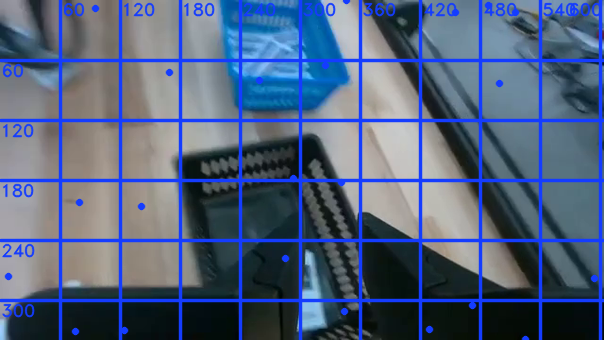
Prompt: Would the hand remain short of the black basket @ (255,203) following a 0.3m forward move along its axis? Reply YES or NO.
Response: NO

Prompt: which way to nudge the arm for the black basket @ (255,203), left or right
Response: Looks like left.

